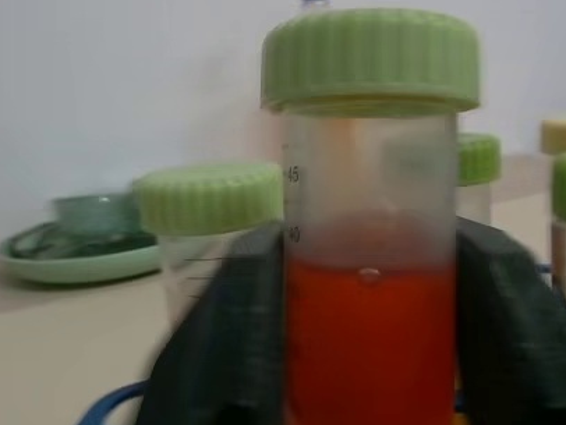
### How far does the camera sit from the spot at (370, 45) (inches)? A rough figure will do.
approx. 3 in

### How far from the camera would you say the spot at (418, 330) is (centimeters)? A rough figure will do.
approx. 9 cm

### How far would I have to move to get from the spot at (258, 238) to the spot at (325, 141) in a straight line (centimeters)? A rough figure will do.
approx. 3 cm

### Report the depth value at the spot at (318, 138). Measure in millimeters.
approx. 84 mm

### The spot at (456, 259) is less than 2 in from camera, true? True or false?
false

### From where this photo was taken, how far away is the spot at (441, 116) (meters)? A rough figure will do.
approx. 0.08 m

